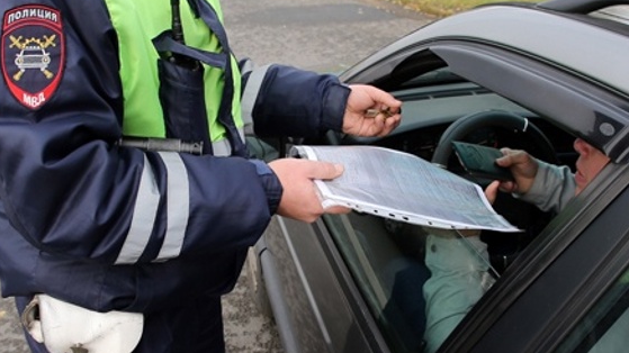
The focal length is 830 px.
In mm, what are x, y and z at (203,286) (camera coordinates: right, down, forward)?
(-233, 229, 1716)

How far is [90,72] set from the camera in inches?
55.8

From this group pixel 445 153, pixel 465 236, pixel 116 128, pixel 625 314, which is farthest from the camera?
pixel 445 153

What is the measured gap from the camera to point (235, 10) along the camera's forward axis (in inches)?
458

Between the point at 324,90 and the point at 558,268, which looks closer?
the point at 558,268

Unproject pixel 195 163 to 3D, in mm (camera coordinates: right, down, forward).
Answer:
(-222, -24, 1527)

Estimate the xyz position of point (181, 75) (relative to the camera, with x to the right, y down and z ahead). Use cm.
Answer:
(-26, -19, 160)

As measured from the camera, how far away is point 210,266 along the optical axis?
1.70 metres

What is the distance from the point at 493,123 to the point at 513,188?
0.33 m

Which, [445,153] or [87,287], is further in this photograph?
[445,153]

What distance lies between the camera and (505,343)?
4.48 feet

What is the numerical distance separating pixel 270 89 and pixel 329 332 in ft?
2.17

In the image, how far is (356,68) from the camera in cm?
274

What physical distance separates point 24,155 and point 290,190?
491mm

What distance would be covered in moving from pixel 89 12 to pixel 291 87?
2.79ft

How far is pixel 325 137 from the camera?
251cm

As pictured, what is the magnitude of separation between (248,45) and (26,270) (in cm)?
756

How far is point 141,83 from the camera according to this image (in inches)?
60.2

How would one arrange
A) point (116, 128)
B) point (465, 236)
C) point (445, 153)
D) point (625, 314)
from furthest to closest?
1. point (445, 153)
2. point (465, 236)
3. point (116, 128)
4. point (625, 314)

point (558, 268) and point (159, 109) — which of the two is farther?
point (159, 109)

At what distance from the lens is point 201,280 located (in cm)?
170

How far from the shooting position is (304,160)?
1.65 meters

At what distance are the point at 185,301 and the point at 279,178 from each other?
37 cm
